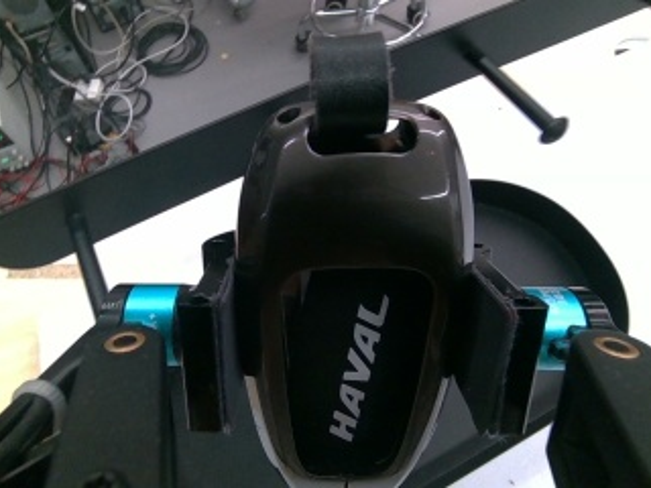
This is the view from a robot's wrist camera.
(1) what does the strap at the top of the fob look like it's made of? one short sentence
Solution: It looks like black leather.
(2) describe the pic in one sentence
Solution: A dark HAVAL car key fob is held between two black gripper jaws with blue metallic parts, with a pile of cables in the background at the upper left.
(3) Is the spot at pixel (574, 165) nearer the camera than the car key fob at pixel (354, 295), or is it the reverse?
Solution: The car key fob at pixel (354, 295).
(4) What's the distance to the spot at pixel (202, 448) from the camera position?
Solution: ~26.0 cm.
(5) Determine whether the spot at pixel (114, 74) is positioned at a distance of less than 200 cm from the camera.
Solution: Yes.
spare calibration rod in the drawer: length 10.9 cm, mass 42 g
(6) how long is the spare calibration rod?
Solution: 10.9 cm
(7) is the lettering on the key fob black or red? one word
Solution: Silver
